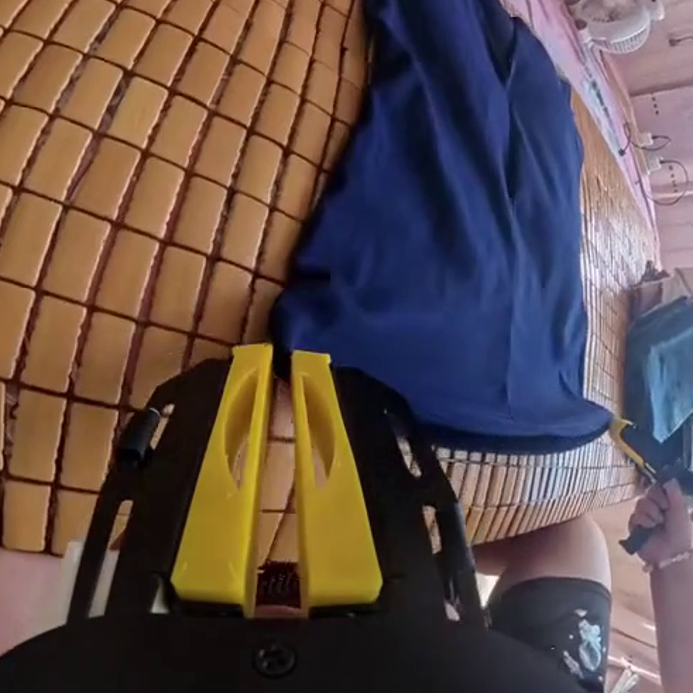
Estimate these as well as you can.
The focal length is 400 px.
(1) Tell me how far into the scene the spot at pixel (158, 69) sits, measured from the camera. Report lengths in mm. Roughly is fine.
Solution: 158 mm
(2) If I'm looking through this camera, how far away is the spot at pixel (35, 381)? Report lengths in mm. Roughly is fine.
Solution: 128 mm
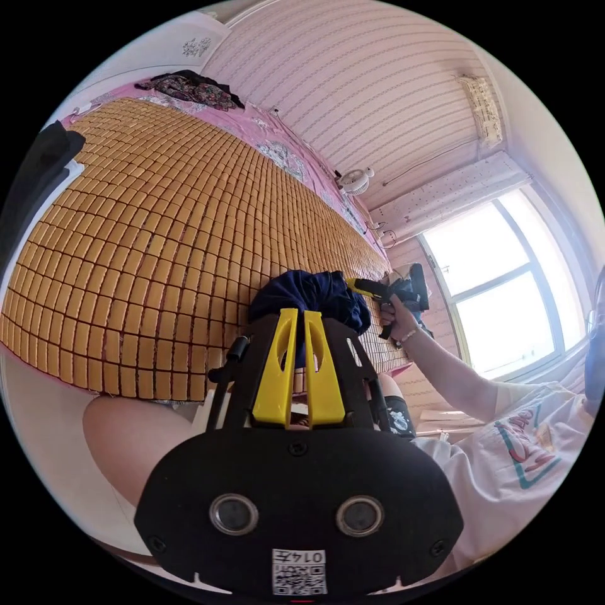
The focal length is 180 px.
(3) Tell me how far into the scene the spot at pixel (178, 358) sits, measured from the camera. Report lengths in mm. Roughly is fine.
Solution: 192 mm
(4) If I'm looking through this camera, how far away is the spot at pixel (215, 180)? Report lengths in mm. Roughly is fine.
Solution: 329 mm
